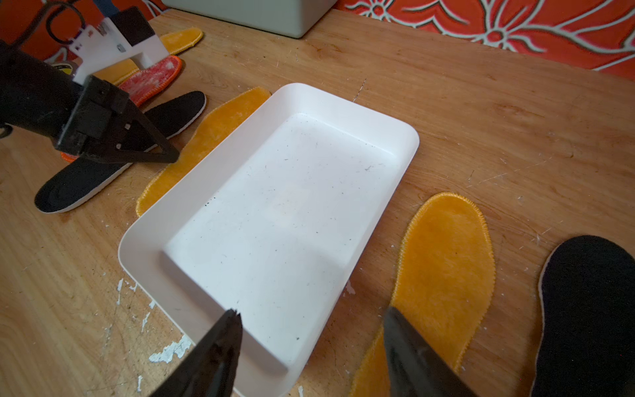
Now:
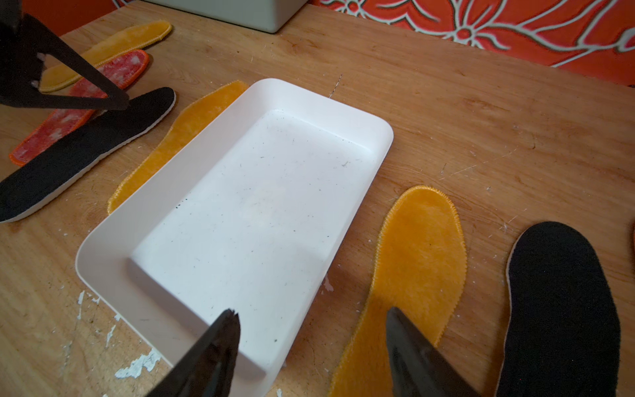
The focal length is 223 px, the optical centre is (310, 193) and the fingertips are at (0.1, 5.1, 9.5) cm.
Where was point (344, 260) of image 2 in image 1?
[366, 264]
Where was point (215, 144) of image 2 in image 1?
[241, 146]
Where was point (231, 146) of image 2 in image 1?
[256, 148]
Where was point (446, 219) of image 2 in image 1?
[473, 228]
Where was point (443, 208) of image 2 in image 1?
[470, 216]
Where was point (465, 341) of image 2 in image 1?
[493, 355]
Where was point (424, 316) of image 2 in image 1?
[448, 325]
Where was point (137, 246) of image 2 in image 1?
[169, 240]
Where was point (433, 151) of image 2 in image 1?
[459, 157]
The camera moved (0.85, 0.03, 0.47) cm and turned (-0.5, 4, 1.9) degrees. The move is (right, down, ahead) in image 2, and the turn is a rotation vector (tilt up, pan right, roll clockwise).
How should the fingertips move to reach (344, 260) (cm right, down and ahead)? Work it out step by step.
In image 1: (366, 264)
Lens distortion: small
Corrected for the turn = (366, 264) rotated by (0.5, -4, -1.9) degrees = (352, 259)
Shift in x = 352 − 344 = 8 px, too small to triangulate
Depth ≈ 21.4 cm
Right of the camera ≈ 3.3 cm
Down from the camera ≈ 6.0 cm
From the fingertips = (right, down, depth) − fingertips = (3.3, 6.0, 21.4) − (0.1, 5.1, 9.5) = (3.2, 0.9, 11.9) cm
Is that point where the fingertips would close? no
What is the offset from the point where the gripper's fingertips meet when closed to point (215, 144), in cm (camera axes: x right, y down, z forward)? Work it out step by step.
In image 1: (241, 146)
Lens distortion: small
Corrected for the turn = (241, 146) rotated by (0.5, -4, -1.9) degrees = (222, 145)
Shift in x = 222 − 215 = 7 px, too small to triangulate
Depth ≈ 26.2 cm
Right of the camera ≈ -11.2 cm
Down from the camera ≈ -5.4 cm
From the fingertips = (right, down, depth) − fingertips = (-11.2, -5.4, 26.2) − (0.1, 5.1, 9.5) = (-11.3, -10.5, 16.7) cm
Is that point where the fingertips would close? no
